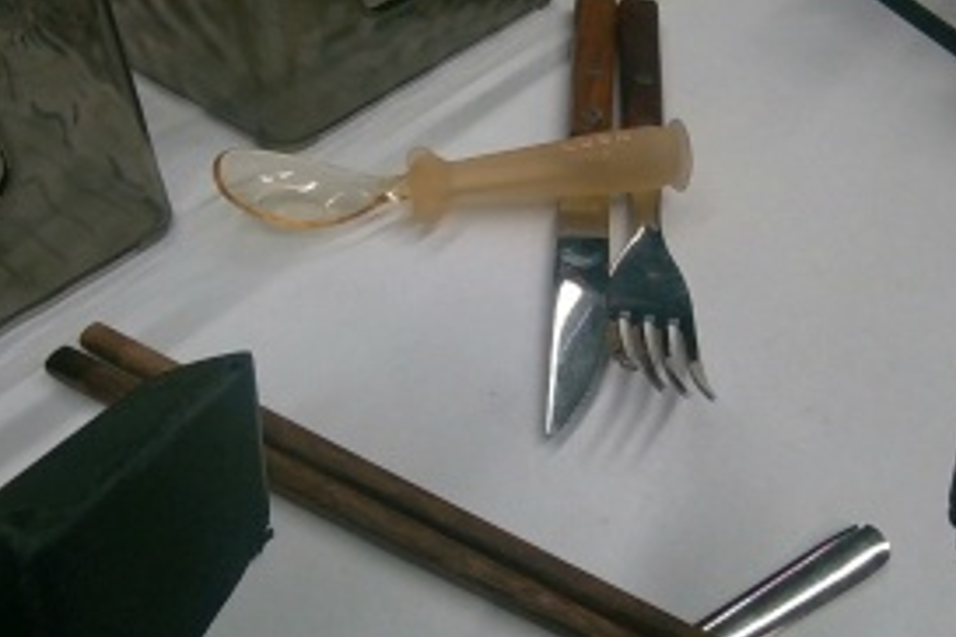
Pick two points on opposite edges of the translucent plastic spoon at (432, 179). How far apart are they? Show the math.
Actual span: about 12.8 cm
Opposite edges: (223, 194), (687, 162)
Span in pixels = sqrt((687 - 223)^2 + (194 - 162)^2) = 465 px
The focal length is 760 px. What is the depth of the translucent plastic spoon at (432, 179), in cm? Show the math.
Depth = focal length * actual span / span in pixels = 760 * 12.8 / 465 = 20.9 cm
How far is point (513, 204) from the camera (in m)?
0.22
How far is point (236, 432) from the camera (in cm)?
8.4
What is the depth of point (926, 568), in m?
0.16
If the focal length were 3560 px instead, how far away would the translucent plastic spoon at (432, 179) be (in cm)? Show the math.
Depth = focal length * actual span / span in pixels = 3560 * 12.8 / 465 = 98.0 cm
